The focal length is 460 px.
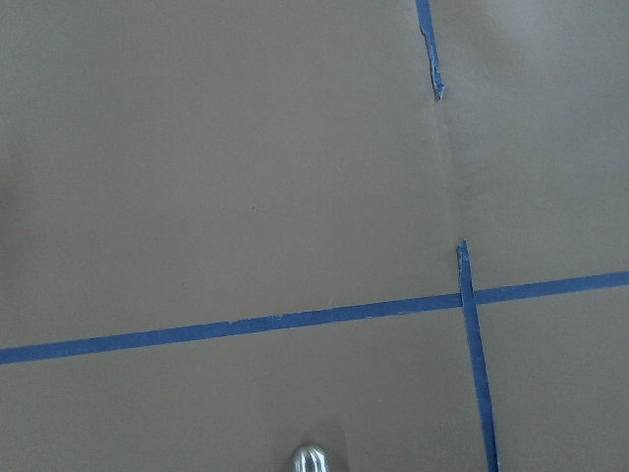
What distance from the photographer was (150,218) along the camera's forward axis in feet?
1.043

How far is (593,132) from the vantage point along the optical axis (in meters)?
0.343

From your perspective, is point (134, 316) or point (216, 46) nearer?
point (134, 316)

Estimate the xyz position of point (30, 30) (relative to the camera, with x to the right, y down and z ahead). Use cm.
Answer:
(-20.6, -15.1, 33.0)

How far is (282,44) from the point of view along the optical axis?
0.339 m

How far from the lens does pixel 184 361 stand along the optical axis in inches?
12.09

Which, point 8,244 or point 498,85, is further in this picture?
point 498,85

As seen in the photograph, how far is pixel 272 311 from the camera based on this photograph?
1.032 ft

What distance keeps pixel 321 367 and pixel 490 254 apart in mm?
144

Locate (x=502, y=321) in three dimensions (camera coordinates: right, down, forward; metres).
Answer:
(0.132, 0.058, 0.322)

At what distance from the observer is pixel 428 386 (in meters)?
0.314

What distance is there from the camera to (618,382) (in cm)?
32.1

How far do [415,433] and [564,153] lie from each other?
9.04 inches

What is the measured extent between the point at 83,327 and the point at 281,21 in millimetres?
260

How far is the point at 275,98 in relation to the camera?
0.333 meters

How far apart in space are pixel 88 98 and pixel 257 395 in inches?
9.46

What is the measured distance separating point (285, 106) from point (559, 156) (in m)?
0.206

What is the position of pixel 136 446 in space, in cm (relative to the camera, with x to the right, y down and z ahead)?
(-11.7, 13.6, 29.9)

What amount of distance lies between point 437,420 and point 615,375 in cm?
13.2

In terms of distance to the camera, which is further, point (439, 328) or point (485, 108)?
point (485, 108)

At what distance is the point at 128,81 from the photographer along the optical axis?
1.080 ft
